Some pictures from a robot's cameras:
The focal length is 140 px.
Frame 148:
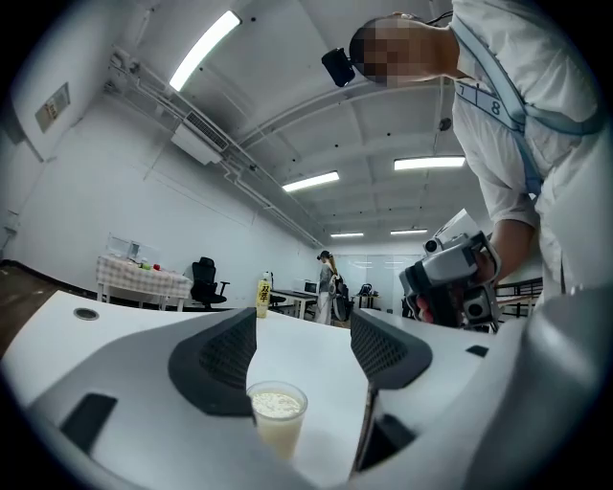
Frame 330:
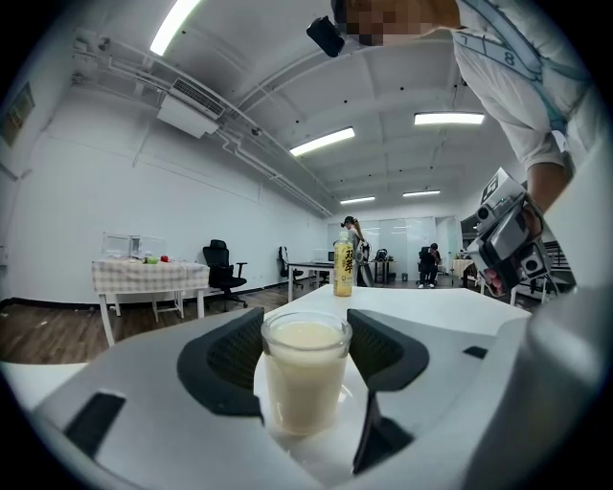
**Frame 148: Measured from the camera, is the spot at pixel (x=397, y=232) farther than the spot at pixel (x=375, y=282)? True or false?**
false

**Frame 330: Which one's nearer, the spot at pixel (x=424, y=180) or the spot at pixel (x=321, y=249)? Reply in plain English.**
Looking at the spot at pixel (x=424, y=180) and the spot at pixel (x=321, y=249), what sits nearer the lens is the spot at pixel (x=321, y=249).

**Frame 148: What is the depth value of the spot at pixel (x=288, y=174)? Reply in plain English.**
The camera sees the spot at pixel (x=288, y=174) at a depth of 11.8 feet.

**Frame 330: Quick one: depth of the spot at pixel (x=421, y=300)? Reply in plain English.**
Relative to the camera, the spot at pixel (x=421, y=300) sits at a depth of 1.2 feet.

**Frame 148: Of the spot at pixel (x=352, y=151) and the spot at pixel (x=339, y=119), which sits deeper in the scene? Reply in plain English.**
Of the two, the spot at pixel (x=352, y=151) and the spot at pixel (x=339, y=119), the farther is the spot at pixel (x=352, y=151).

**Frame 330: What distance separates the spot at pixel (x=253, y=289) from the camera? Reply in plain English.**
The camera is separated from the spot at pixel (x=253, y=289) by 10.6 feet.

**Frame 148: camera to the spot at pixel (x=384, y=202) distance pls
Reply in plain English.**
The range from the camera to the spot at pixel (x=384, y=202) is 14.1 feet.

